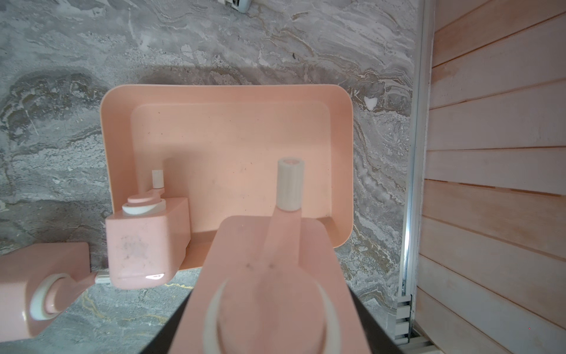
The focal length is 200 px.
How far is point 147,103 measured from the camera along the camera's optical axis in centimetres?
23.2

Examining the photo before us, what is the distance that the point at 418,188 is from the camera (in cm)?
36.2

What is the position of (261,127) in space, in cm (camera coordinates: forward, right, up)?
(26.2, -1.3, 5.8)

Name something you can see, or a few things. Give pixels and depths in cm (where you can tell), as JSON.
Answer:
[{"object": "pink sharpener", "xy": [276, 276]}, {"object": "pink tray", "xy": [245, 138], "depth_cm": 25.9}]

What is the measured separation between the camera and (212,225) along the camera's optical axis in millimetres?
260

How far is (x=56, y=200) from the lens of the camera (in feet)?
0.76

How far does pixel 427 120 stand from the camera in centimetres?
35.8

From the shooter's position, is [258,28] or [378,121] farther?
[378,121]

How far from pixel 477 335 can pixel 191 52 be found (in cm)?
55.8

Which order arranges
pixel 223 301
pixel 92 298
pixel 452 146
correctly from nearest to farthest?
pixel 223 301 → pixel 92 298 → pixel 452 146

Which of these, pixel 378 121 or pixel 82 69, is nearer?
pixel 82 69

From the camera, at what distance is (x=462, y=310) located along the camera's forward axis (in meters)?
0.32

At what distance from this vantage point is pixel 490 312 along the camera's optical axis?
28.9cm

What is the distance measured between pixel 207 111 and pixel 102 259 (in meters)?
0.21

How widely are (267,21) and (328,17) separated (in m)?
0.09

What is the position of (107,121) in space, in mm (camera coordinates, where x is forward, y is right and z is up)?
(200, -165, 50)

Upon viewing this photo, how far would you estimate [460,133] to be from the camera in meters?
0.31

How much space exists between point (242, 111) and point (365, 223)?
0.788 ft
